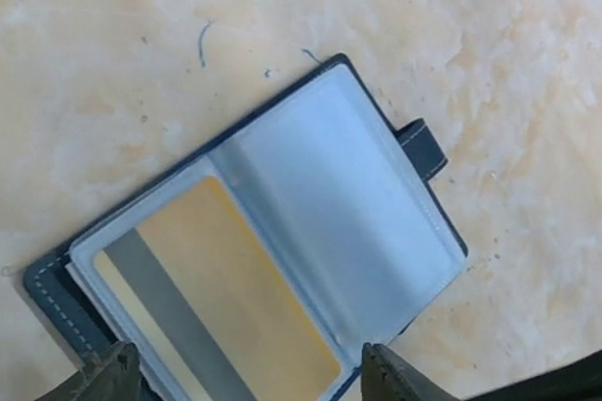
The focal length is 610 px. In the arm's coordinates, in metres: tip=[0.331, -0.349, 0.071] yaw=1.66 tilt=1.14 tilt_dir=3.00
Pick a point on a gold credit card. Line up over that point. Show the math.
Gold credit card: at (226, 316)
Spot straight below the gripper: (184, 369)
Offset right in the picture: about 0.015 m
Offset up in the picture: about 0.018 m
Picture right, in the arm's axes = (cos(yaw), sin(yaw)) = (cos(1.66), sin(1.66)) = (-0.089, 0.996)
Picture up, in the arm's axes = (-sin(yaw), cos(yaw)) = (-0.996, -0.089)
Move = offset right * picture right + offset up * picture up = 0.015 * (-0.089, 0.996) + 0.018 * (-0.996, -0.089) = (-0.019, 0.013) m
New position = tip + move = (0.331, -0.349) + (-0.019, 0.013) = (0.312, -0.336) m
Length of the move = sqrt((-0.019)^2 + 0.013^2) = 0.023 m
Already lined up (within 0.02 m)? 0.023 >= 0.02, so no
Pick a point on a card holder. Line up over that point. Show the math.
Card holder: at (352, 211)
Spot straight below the gripper: (184, 369)
Offset right in the picture: about 0.064 m
Offset up in the picture: about 0.061 m
Picture right, in the arm's axes = (cos(yaw), sin(yaw)) = (cos(1.66), sin(1.66)) = (-0.089, 0.996)
Picture up, in the arm's axes = (-sin(yaw), cos(yaw)) = (-0.996, -0.089)
Move = offset right * picture right + offset up * picture up = 0.064 * (-0.089, 0.996) + 0.061 * (-0.996, -0.089) = (-0.066, 0.058) m
New position = tip + move = (0.331, -0.349) + (-0.066, 0.058) = (0.265, -0.291) m
Length of the move = sqrt((-0.066)^2 + 0.058^2) = 0.088 m
Already lined up (within 0.02 m)? 0.088 >= 0.02, so no
